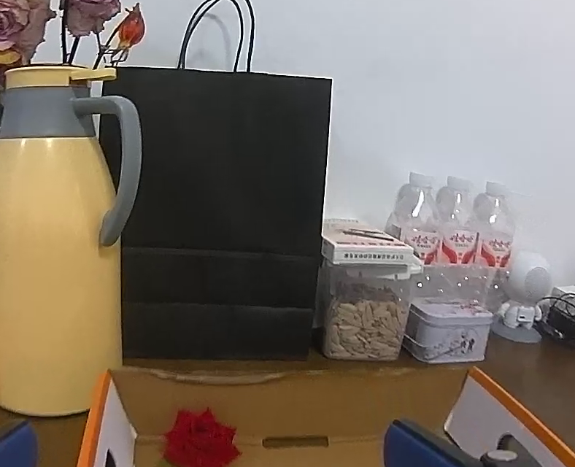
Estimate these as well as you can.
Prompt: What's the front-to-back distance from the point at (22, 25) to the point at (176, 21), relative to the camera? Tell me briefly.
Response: Roughly 22.6 centimetres farther from the camera.

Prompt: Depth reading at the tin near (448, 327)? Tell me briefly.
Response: Maybe 66.1 centimetres.

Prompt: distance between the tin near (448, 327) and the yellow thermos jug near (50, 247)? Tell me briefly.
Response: Best guess: 47.8 centimetres.

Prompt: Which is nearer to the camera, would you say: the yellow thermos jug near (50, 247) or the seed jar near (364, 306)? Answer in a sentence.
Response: That's the yellow thermos jug.

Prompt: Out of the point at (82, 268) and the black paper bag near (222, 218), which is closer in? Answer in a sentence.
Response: I'd say the point at (82, 268).

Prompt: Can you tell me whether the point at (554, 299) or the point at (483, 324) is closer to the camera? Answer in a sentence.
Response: It looks like the point at (483, 324) is nearer.

